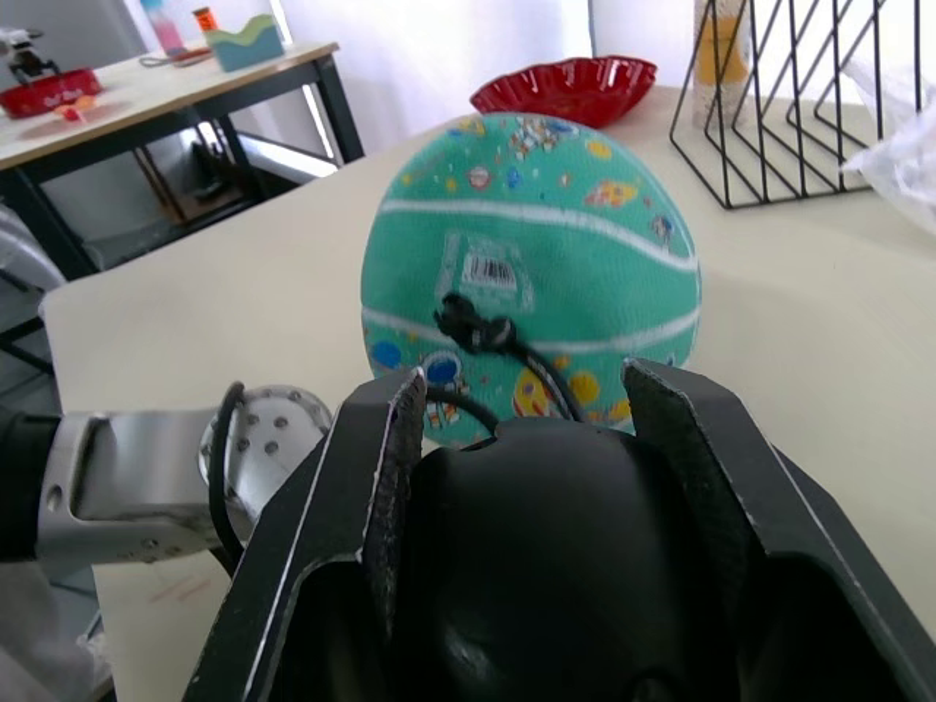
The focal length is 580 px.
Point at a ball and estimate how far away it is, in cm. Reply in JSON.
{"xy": [528, 215], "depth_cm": 22.6}
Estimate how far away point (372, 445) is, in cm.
6.8
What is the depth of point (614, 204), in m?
0.226
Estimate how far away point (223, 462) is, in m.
0.229
